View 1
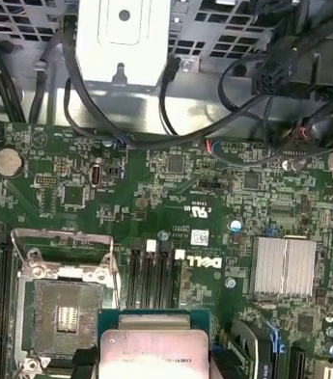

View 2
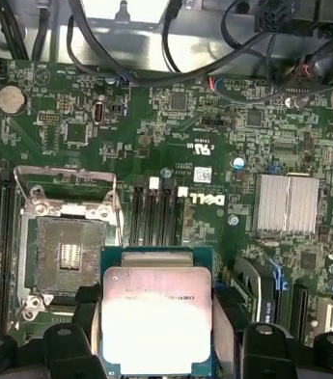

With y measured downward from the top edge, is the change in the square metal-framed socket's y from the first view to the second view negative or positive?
Negative.

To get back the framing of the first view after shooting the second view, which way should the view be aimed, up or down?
Up.

